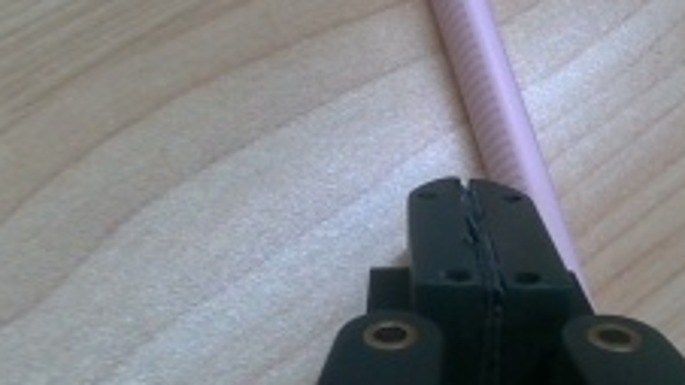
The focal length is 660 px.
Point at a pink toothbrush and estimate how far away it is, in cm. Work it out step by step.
Pixel: (483, 77)
Edges: (456, 86), (510, 67)
Size in the image = sqrt((510 - 456)^2 + (86 - 67)^2) = 57 px
True size: about 1.1 cm
Depth = focal length * true size / size in the image = 660 * 1.1 / 57 = 12.7 cm
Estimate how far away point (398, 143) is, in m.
0.12
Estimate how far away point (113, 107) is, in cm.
11.4
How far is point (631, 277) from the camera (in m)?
0.12
